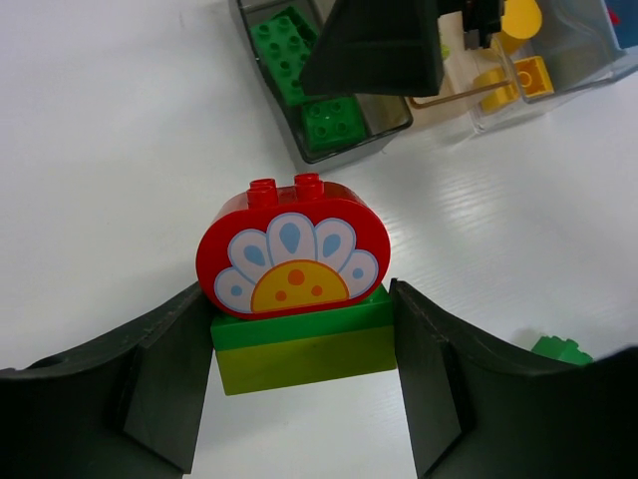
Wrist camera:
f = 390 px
Q1. Range to the surface at column 130, row 152?
A1. 0.294m

Q2. I'd like to know which is nearer the camera: the surface at column 412, row 73 or the surface at column 123, row 74.
A2. the surface at column 412, row 73

Q3. Of the two, the surface at column 85, row 199 and the surface at column 580, row 158, which is closest to the camera?
A3. the surface at column 85, row 199

Q4. distance camera the surface at column 454, row 300
A4. 0.317m

Q5. What is the depth value of the surface at column 107, row 426?
A5. 0.070m

